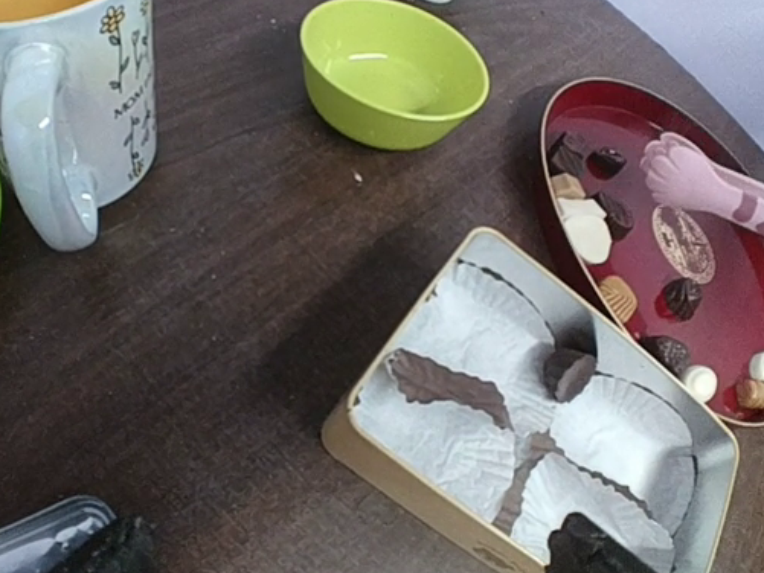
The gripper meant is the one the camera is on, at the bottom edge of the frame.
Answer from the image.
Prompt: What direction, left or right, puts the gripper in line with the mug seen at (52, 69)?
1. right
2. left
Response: 2. left

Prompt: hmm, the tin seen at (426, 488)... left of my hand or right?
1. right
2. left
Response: 1. right

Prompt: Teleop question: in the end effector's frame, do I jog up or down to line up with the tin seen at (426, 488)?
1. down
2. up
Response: 1. down

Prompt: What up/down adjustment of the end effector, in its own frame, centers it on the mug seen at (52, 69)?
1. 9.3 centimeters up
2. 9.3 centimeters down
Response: 1. 9.3 centimeters up

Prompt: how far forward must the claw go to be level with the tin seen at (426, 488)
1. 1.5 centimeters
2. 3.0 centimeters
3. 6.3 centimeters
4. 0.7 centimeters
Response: 3. 6.3 centimeters

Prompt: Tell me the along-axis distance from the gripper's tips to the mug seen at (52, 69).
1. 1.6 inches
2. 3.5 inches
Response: 2. 3.5 inches

